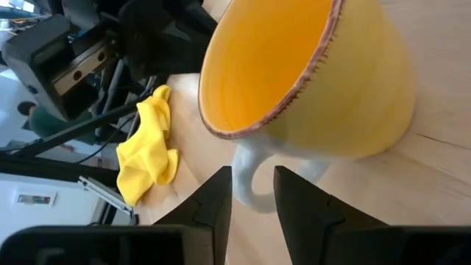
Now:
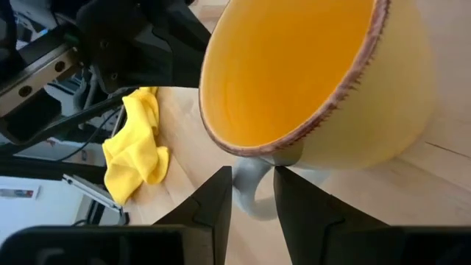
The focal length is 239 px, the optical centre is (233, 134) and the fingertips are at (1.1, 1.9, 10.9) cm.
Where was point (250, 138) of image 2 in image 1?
[244, 124]
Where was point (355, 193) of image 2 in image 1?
[350, 187]
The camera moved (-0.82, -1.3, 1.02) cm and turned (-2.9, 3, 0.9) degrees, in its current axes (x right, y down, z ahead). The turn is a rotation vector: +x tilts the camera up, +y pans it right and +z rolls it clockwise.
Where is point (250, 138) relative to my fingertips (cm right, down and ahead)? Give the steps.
Same point in image 1: (244, 124)
Lens distortion: small
With the camera's turn undone = (244, 124) rotated by (2.9, -3, -0.9) degrees = (231, 112)
Parallax in y = 112 - 138 = -26 px
Pixels from centre = 112 - 134 = -22 px
Depth = (focal length · move down - pixels from centre · move ahead) / parallax = (239 · (-1.3) - (-22) · 1.02) / (-26) = (-310.7 - (-22.44)) / (-26) = -288.26 / (-26) = 11.1 cm
Right of the camera = (x - centre x) · depth / focal length = (250 - 233) · 11.1 / 239 = 0.8 cm
Down from the camera = (y - centre y) · depth / focal length = (138 - 134) · 11.1 / 239 = 0.2 cm
From the fingertips = (right, down, depth) - fingertips = (0.8, 0.2, 11.1) - (1.1, 1.9, 10.9) = (-0.3, -1.7, 0.2) cm
If I closed now, would that point be between the fingertips? maybe
